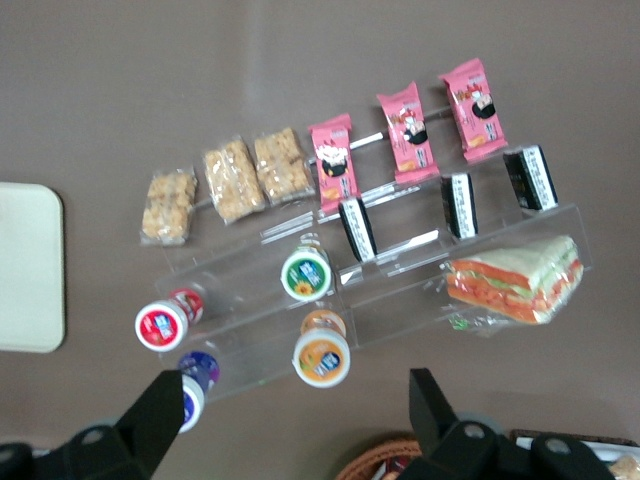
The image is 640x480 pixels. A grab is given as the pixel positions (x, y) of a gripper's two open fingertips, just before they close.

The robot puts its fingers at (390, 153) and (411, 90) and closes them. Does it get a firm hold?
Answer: No

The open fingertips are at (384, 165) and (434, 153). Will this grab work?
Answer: No

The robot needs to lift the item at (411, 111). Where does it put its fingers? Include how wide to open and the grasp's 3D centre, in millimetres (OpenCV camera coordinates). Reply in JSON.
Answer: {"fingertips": [[380, 146], [428, 131]], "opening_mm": 69, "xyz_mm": [111, -141, 535]}

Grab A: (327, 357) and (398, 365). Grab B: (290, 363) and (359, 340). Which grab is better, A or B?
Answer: B

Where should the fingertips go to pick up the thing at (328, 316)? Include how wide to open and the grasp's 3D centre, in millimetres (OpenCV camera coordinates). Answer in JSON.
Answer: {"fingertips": [[287, 346], [358, 352]], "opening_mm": 74, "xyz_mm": [-2, 113, 402]}

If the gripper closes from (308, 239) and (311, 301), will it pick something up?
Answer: No

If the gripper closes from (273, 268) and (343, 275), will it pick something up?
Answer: Yes

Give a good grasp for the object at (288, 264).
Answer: [[278, 279], [338, 272]]

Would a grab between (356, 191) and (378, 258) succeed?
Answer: Yes

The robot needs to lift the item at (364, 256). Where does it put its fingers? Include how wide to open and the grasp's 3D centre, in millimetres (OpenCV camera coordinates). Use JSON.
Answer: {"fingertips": [[337, 234], [377, 222]], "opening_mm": 51, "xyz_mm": [40, -15, 476]}

